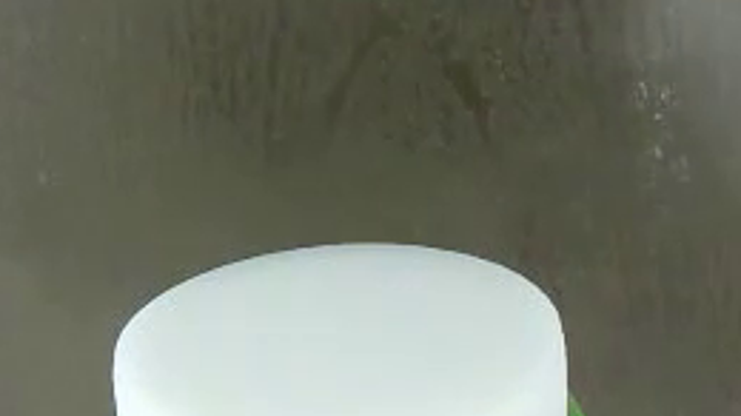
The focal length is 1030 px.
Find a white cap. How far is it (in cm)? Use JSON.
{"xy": [326, 406], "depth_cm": 11.6}
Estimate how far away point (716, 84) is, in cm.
17.9
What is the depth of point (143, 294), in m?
0.20
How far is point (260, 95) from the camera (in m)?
0.18
